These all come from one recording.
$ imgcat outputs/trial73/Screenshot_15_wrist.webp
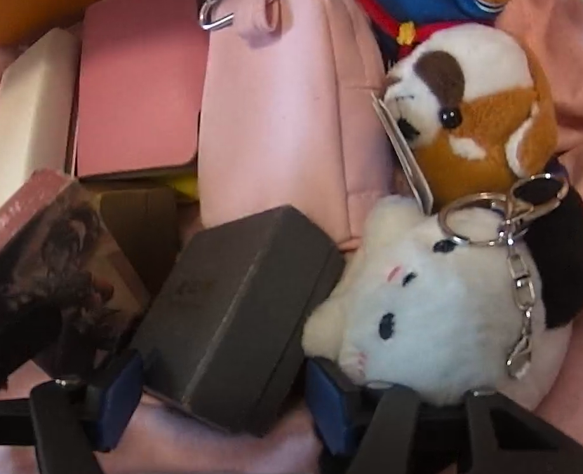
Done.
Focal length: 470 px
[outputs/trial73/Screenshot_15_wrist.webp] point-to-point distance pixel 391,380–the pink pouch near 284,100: 11.0 cm
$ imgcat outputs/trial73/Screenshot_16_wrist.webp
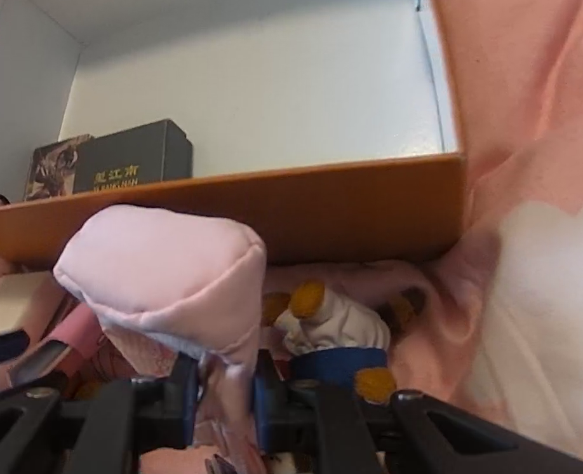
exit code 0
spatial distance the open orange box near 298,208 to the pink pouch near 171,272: 7.6 cm
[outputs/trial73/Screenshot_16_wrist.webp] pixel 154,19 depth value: 36.0 cm
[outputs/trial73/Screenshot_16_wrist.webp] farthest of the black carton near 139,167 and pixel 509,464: the black carton near 139,167
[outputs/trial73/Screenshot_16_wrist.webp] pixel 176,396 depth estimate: 9.3 cm
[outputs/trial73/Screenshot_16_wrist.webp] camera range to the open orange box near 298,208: 18.0 cm
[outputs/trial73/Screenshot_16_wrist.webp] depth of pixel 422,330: 22.0 cm
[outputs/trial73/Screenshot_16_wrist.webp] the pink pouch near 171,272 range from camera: 11.4 cm
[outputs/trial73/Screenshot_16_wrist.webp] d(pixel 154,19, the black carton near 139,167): 16.5 cm
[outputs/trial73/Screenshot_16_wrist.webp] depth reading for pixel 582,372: 13.4 cm
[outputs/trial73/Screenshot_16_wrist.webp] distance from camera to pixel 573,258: 15.2 cm
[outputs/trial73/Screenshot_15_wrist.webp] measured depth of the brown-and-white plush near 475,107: 13.8 cm
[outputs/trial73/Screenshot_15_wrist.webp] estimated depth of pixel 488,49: 13.3 cm
